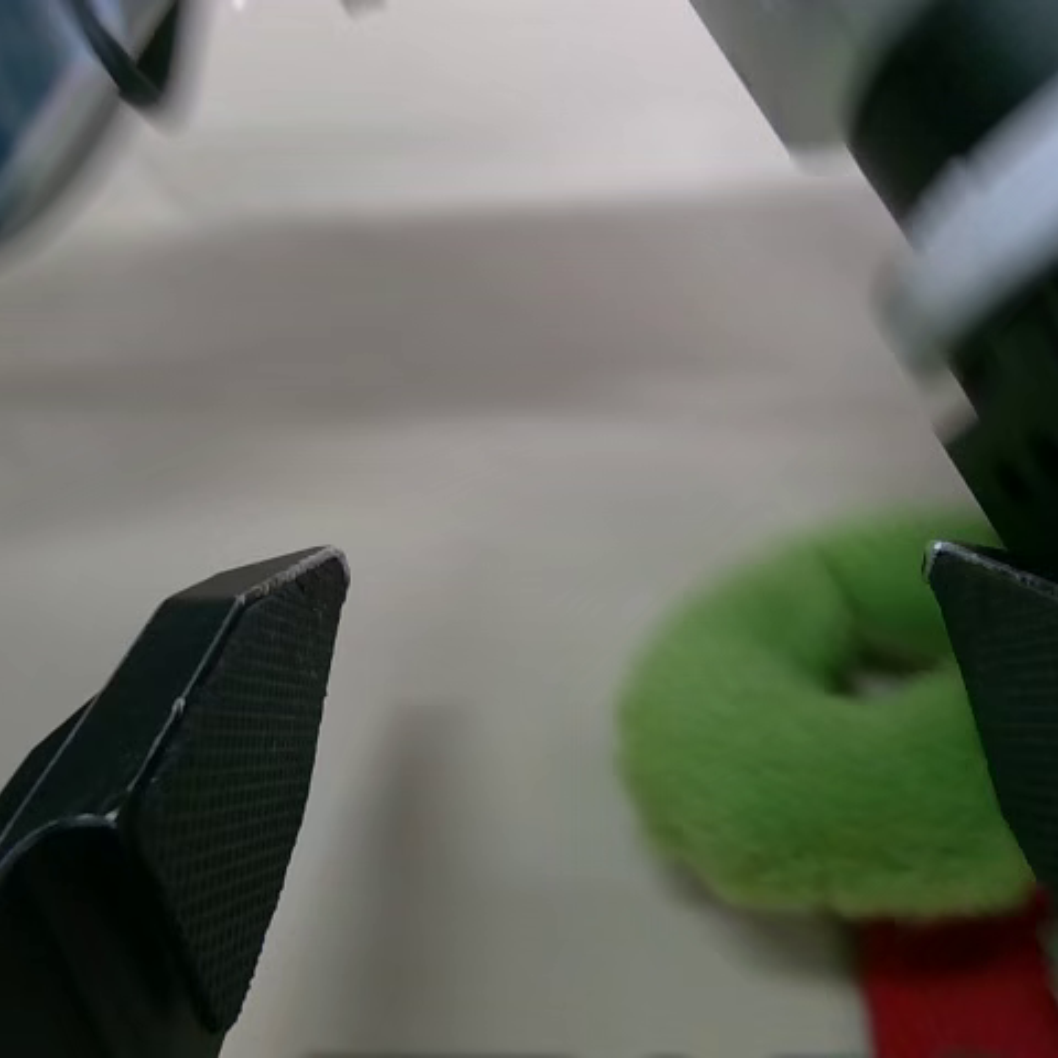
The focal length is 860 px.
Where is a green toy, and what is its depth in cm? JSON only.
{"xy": [803, 787], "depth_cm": 9.1}
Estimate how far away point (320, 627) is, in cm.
9.5
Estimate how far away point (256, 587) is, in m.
0.08
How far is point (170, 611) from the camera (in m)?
0.07
